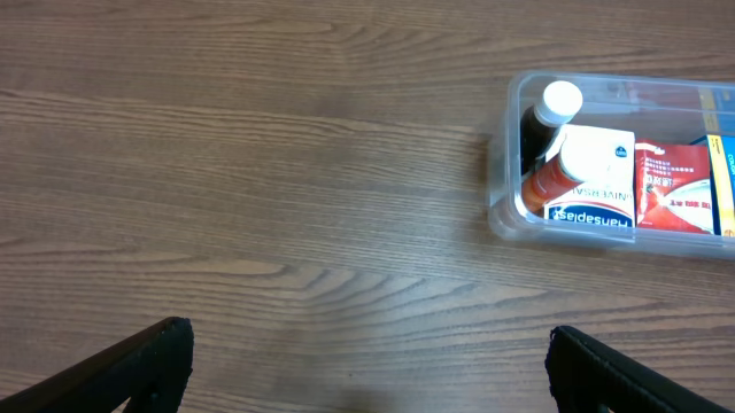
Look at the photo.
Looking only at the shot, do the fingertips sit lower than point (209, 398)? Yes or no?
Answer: no
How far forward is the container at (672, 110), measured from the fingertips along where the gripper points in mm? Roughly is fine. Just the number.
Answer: 262
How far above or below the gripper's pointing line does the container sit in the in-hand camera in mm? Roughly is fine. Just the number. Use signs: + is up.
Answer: +6
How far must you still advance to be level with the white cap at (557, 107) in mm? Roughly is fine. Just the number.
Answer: 211
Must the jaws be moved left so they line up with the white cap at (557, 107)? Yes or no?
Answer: no
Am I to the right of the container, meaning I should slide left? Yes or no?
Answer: no
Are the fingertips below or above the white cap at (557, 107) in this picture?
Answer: below
